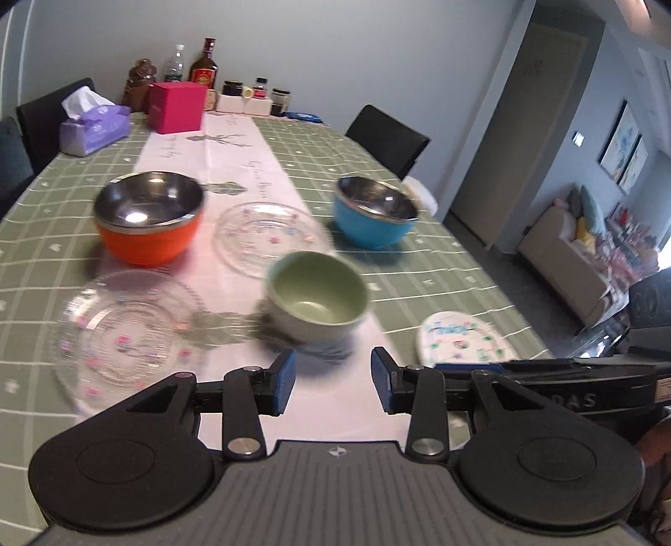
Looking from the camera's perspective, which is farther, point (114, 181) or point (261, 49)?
point (261, 49)

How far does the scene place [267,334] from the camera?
287 millimetres

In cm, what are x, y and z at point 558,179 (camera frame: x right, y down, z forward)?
(187.7, -85.9, 206.4)

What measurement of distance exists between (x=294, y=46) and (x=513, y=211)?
7.038 feet

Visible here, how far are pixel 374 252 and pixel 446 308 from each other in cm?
13.3

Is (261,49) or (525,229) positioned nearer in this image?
(261,49)

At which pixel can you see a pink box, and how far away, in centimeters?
(176,107), 59.7 centimeters

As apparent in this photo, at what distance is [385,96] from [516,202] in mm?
1664

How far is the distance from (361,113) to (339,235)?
2.515ft

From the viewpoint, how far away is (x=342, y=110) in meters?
1.146

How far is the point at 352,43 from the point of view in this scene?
3.121 ft

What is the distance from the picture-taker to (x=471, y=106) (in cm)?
132.0

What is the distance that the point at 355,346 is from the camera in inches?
12.08

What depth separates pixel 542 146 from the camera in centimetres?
191.9

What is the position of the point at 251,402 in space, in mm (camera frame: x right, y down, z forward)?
(-23, 33, 78)

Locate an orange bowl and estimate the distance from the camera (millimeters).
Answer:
[149,216], 308 millimeters

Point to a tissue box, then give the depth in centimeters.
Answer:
[94,125], 43.6 centimeters

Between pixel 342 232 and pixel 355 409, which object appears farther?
pixel 342 232

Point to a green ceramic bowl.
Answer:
(318,294)

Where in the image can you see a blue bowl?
[375, 212]

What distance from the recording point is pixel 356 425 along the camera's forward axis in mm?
237

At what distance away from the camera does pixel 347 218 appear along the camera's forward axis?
0.417 m
